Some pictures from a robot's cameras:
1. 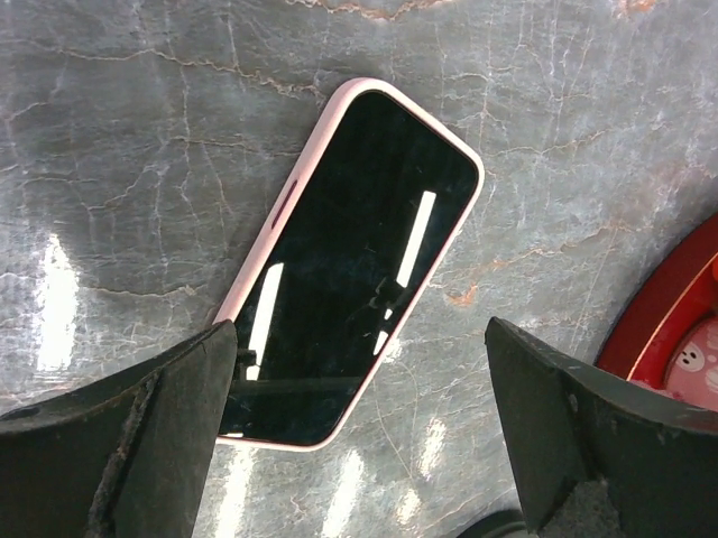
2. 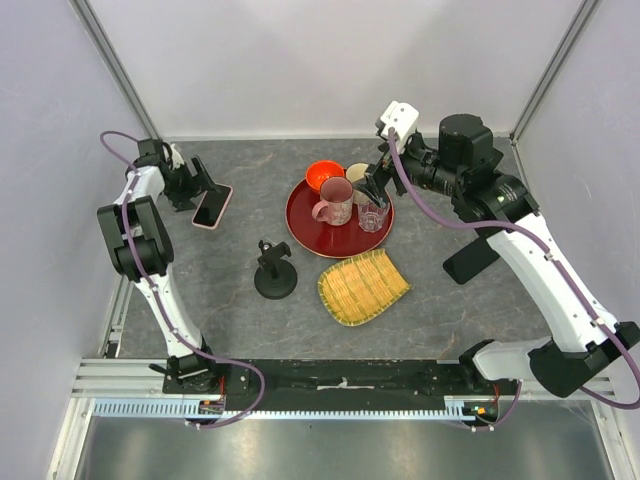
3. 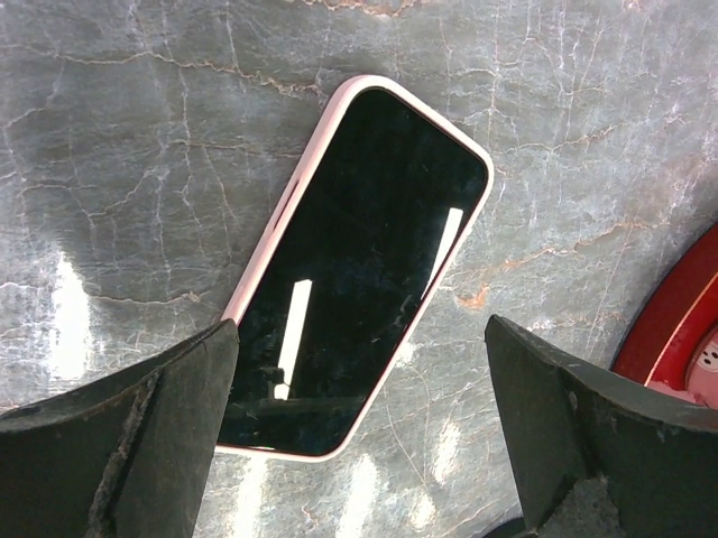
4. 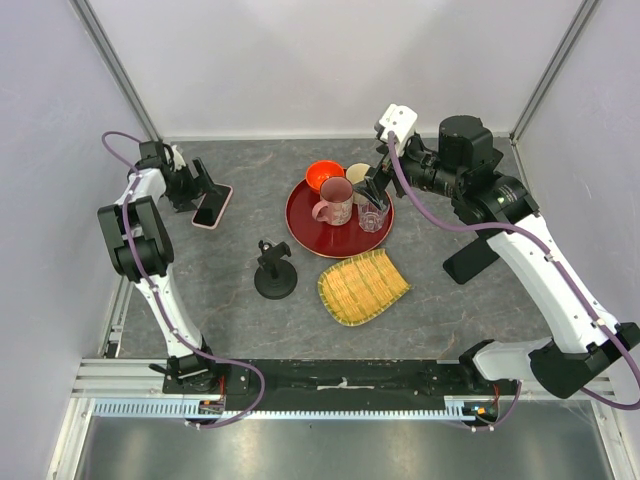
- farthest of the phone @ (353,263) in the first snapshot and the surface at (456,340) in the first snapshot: surface at (456,340) in the first snapshot
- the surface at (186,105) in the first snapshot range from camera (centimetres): 14
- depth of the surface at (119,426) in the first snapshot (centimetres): 8
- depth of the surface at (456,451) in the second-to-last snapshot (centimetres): 26
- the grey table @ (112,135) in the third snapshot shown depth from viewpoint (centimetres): 13
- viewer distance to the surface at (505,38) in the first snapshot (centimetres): 18
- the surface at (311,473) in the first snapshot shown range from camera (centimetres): 22
